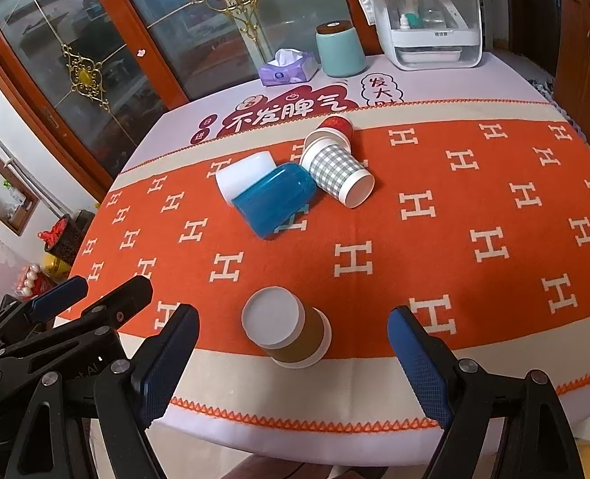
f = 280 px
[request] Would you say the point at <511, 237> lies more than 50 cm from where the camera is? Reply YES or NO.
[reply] NO
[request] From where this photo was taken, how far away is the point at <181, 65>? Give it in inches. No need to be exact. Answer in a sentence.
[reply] From where the picture was taken, the point at <181, 65> is about 30 in away.
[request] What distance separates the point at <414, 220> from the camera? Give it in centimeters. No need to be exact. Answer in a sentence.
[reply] Measured from the camera, the point at <414, 220> is 34 cm away.
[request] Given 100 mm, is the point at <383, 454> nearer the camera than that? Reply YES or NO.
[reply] NO
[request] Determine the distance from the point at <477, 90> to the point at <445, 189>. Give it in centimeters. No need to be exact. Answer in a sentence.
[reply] The segment joining the point at <477, 90> and the point at <445, 189> has a length of 35 cm.
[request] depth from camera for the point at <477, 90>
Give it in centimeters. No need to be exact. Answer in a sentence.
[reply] The camera sees the point at <477, 90> at a depth of 45 cm.
